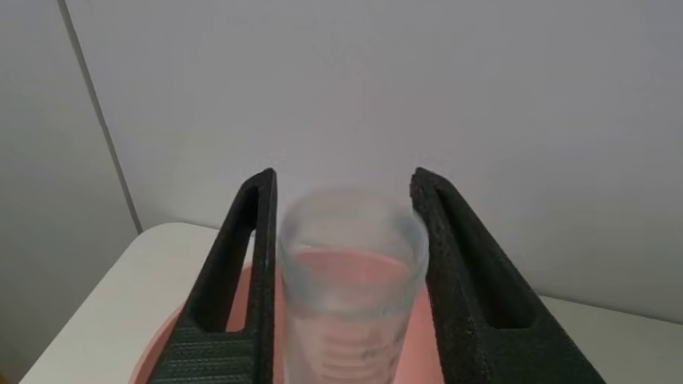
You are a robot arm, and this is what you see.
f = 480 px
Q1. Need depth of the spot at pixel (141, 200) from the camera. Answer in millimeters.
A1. ~340 mm

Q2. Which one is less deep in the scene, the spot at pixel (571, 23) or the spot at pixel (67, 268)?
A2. the spot at pixel (571, 23)

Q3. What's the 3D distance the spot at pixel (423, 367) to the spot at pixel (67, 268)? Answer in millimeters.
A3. ~366 mm

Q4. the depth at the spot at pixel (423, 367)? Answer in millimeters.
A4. ~223 mm

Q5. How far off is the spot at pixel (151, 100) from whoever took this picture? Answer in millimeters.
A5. ~278 mm

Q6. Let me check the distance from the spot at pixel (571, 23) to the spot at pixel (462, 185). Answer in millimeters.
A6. ~97 mm

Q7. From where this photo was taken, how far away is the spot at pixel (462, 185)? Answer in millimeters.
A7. ~271 mm

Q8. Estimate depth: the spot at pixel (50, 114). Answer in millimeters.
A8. ~303 mm

